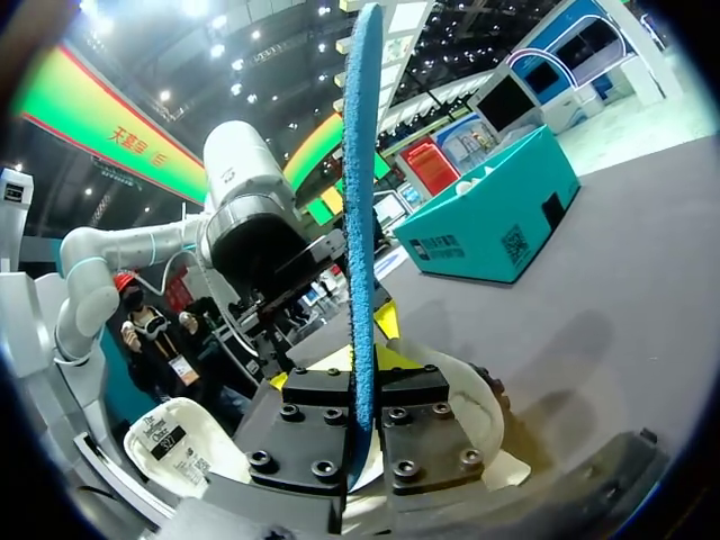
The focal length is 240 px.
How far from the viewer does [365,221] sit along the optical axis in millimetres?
64

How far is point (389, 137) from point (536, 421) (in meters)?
9.200

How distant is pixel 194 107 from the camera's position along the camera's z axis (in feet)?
11.945

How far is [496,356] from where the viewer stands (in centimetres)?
19.8

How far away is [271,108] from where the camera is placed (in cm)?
541.7

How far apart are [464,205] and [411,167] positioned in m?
7.745

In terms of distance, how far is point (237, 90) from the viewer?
416.1cm

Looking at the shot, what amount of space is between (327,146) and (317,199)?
5.853 feet

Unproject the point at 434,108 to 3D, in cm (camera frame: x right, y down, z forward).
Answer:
(272.0, -585.8, 769.9)

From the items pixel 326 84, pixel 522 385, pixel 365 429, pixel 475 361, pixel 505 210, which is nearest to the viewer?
pixel 365 429

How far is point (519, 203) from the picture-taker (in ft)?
0.917

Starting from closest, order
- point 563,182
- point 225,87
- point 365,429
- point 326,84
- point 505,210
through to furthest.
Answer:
point 365,429
point 505,210
point 563,182
point 225,87
point 326,84

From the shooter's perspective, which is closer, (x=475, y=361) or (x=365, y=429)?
(x=365, y=429)

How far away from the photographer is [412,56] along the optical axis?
228.45 inches

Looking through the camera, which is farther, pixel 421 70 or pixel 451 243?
pixel 421 70

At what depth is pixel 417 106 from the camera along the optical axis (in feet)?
25.207

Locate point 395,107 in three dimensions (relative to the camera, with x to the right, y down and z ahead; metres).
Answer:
(1.142, -5.685, 7.631)

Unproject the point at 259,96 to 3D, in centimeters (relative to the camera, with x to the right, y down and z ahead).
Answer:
(-277.9, -427.8, 475.6)

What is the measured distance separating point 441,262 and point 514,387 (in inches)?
13.14

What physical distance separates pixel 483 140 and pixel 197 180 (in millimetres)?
8947

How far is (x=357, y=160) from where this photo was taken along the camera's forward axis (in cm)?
5.9

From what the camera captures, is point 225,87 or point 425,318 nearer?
point 425,318

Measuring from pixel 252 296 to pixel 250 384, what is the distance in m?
1.950
